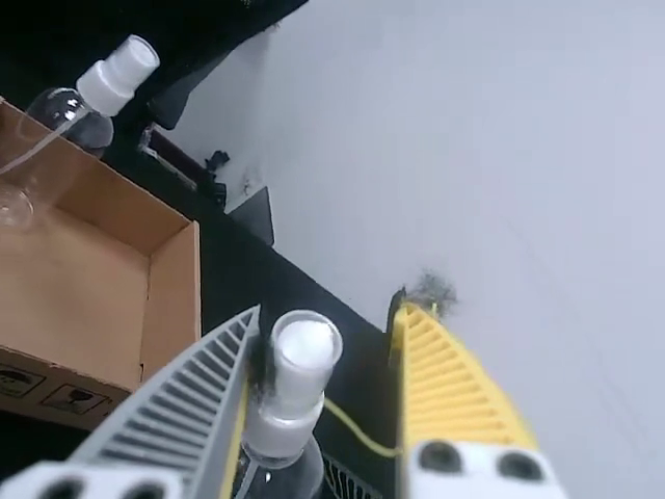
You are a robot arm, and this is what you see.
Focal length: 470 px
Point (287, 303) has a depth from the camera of 53 centimetres.
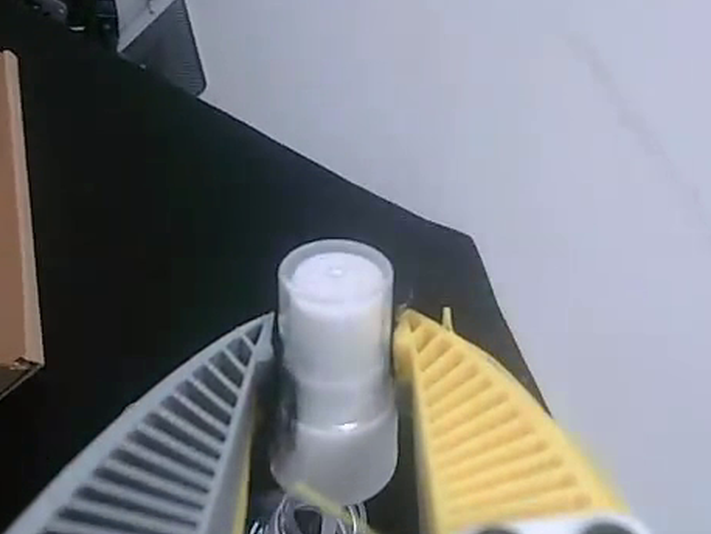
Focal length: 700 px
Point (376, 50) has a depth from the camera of 92 centimetres.
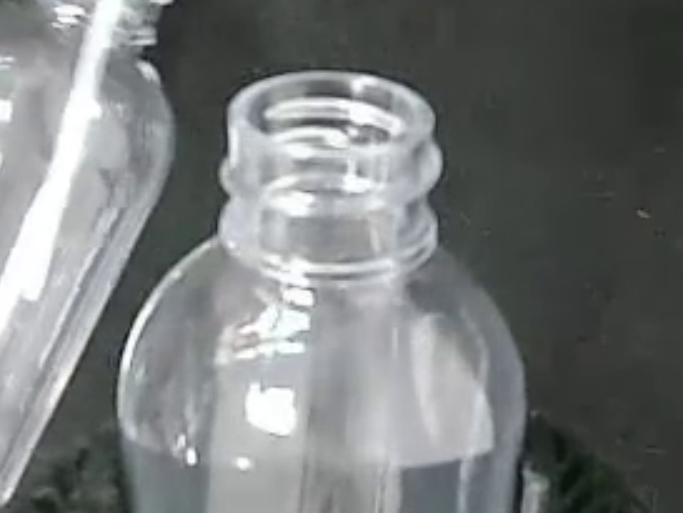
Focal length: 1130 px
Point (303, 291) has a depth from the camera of 12 centimetres.
